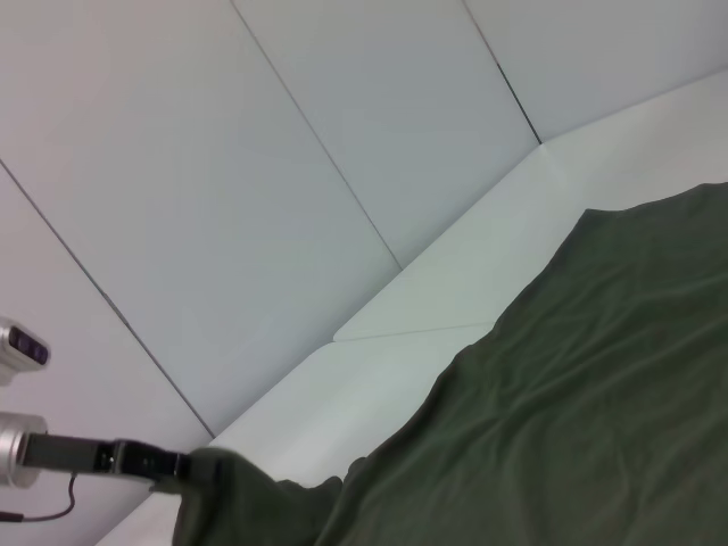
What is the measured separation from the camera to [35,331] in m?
0.812

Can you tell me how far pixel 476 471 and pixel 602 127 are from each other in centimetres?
80.4

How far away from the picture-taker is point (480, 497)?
1.442 ft

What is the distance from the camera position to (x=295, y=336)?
0.984 m

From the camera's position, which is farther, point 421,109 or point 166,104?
point 421,109

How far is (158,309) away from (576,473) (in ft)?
2.063

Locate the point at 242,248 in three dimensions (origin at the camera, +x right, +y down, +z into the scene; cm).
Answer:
(-17.7, -3.9, 95.9)

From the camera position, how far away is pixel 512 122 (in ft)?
4.085

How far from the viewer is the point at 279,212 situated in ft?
3.260

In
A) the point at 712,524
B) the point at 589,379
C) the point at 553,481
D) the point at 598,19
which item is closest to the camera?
the point at 712,524

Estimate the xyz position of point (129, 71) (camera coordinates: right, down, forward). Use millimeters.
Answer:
(-312, -265, 899)

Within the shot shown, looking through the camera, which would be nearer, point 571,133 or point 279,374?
point 279,374

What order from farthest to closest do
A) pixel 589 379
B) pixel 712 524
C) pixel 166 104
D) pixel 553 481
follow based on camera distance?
1. pixel 166 104
2. pixel 589 379
3. pixel 553 481
4. pixel 712 524

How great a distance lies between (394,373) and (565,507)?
34.7 cm

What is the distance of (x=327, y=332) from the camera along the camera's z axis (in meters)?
1.008

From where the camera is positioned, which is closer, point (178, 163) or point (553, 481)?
point (553, 481)

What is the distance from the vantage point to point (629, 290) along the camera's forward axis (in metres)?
0.568

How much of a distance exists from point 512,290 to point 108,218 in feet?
1.661

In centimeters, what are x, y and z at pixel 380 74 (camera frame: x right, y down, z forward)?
(1.6, -32.3, 110.6)

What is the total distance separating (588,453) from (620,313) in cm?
15.9

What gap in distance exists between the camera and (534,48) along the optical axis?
1167 millimetres

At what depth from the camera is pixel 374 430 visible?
629 millimetres

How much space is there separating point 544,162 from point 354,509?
79.4 cm
